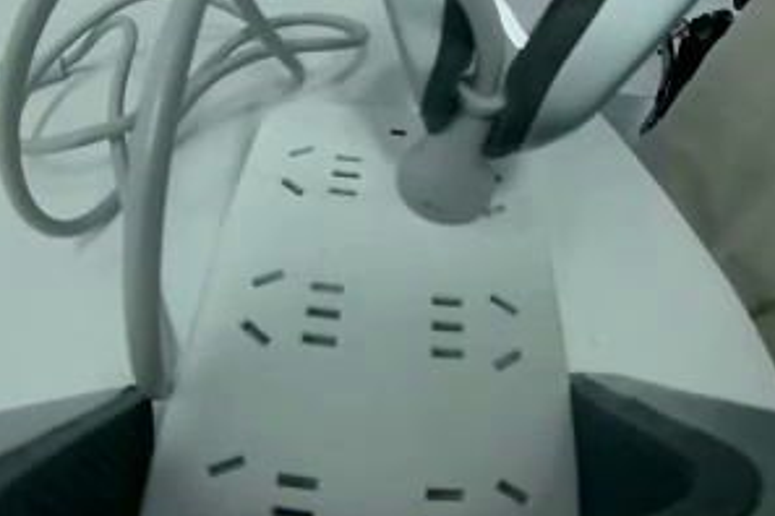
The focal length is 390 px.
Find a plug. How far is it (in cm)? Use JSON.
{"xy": [444, 173], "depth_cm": 10.7}
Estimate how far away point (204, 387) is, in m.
0.08
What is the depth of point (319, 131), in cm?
12.5
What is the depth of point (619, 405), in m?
0.08
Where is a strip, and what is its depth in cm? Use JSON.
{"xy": [361, 295], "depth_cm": 9.9}
